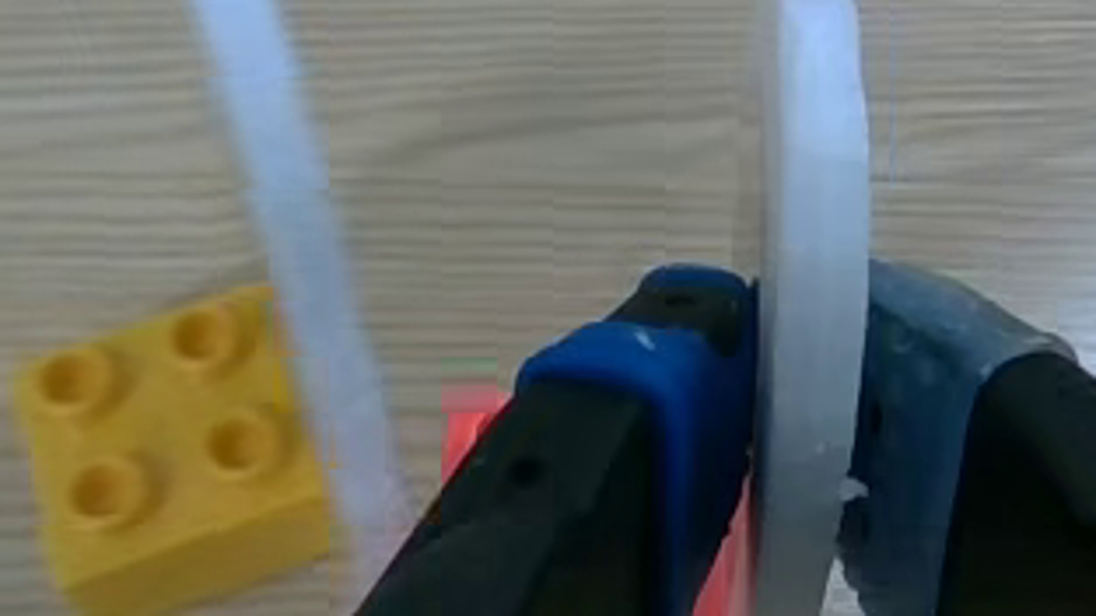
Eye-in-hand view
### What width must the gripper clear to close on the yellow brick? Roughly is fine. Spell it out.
thirty-one millimetres

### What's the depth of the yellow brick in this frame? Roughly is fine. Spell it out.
one hundred sixty-two millimetres

